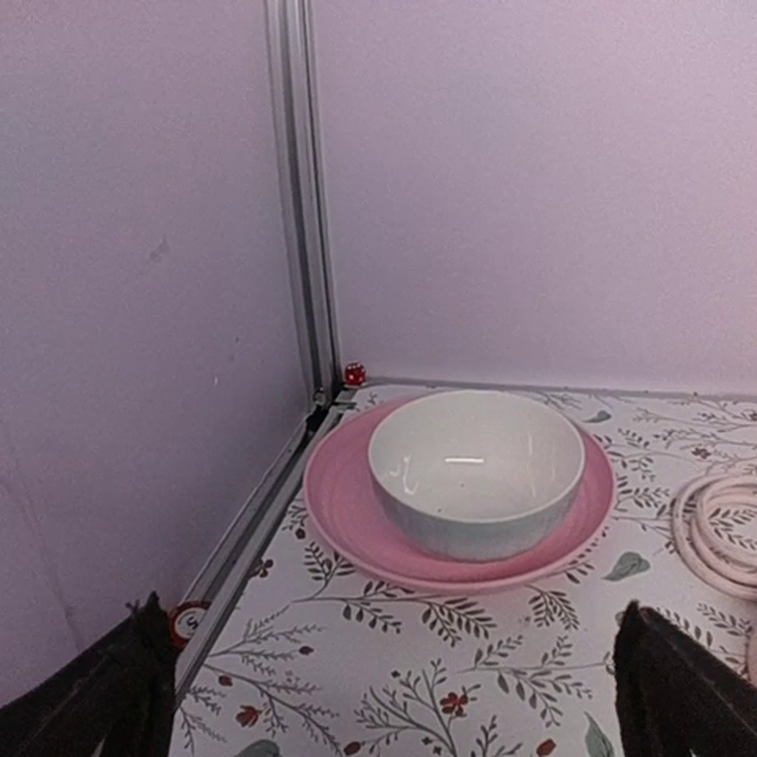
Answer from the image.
forward distance from the gripper tips along the approach axis to the white bowl at <477, 469>: 20.6 cm
the pink plate at <346, 513> sideways distance from gripper: Left 2.9 cm
the white bowl at <477, 469> offset left or right of the jaws: Right 5.1 cm
the pink plate at <346, 513> approach depth from the jaw tips: 18.5 cm
